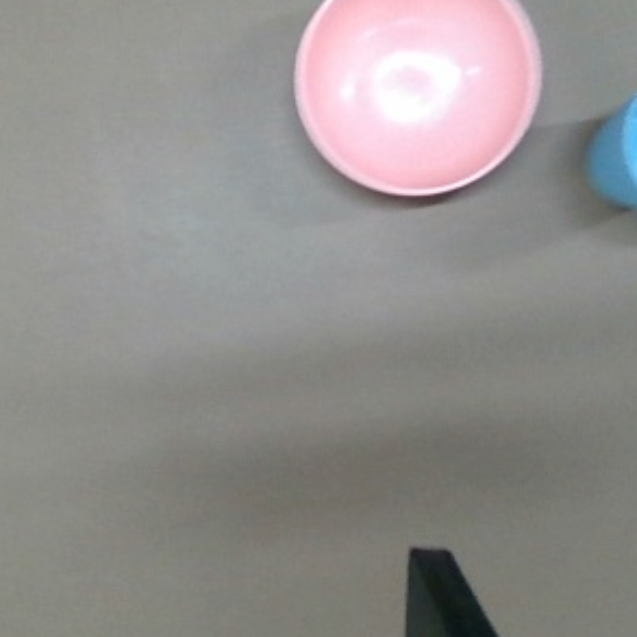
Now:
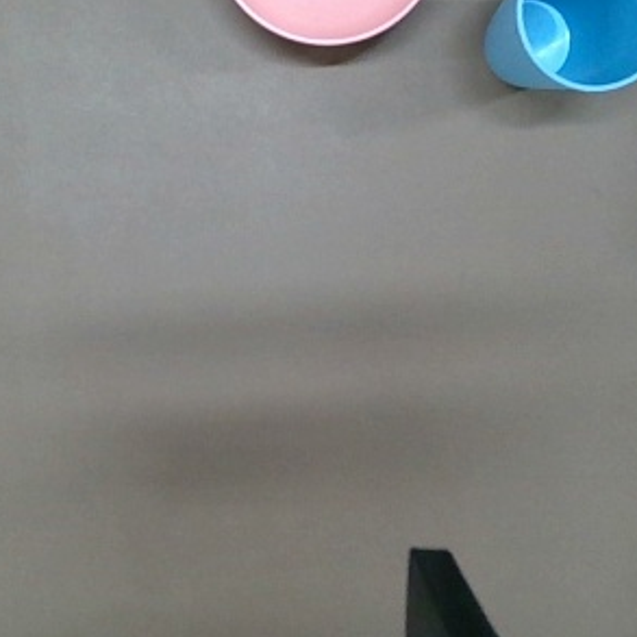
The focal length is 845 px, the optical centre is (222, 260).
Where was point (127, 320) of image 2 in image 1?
[249, 483]
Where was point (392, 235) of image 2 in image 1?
[514, 372]
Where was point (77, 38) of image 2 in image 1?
[173, 205]
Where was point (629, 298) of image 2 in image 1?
out of view
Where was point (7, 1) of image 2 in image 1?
[102, 176]
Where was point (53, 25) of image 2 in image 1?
[149, 195]
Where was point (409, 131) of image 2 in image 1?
[520, 264]
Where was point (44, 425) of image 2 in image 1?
[174, 597]
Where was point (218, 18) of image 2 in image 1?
[311, 171]
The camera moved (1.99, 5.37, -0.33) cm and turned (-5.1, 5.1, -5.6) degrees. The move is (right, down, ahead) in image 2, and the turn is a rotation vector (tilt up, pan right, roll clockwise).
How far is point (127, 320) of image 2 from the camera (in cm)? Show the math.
Match in image 1: (249, 483)
Lens distortion: small
With the camera's turn undone = (249, 483) rotated by (5.1, -5.1, 5.6) degrees = (156, 403)
Disparity in y = 403 - 320 = 83 px
Pixels from centre = 403 - 260 = 143 px
Depth = (focal length * move down - pixels from centre * move ahead) / disparity = (845 * 5.37 - 143 * (-0.33)) / 83 = (4537.65 - (-47.19)) / 83 = 4584.84 / 83 = 55.2 cm
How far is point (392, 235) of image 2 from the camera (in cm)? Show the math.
Match in image 1: (514, 372)
Lens distortion: small
With the camera's turn undone = (514, 372) rotated by (5.1, -5.1, 5.6) degrees = (422, 318)
Disparity in y = 318 - 235 = 83 px
Pixels from centre = 318 - 260 = 58 px
Depth = (focal length * move down - pixels from centre * move ahead) / disparity = (845 * 5.37 - 58 * (-0.33)) / 83 = (4537.65 - (-19.14)) / 83 = 4556.79 / 83 = 54.9 cm
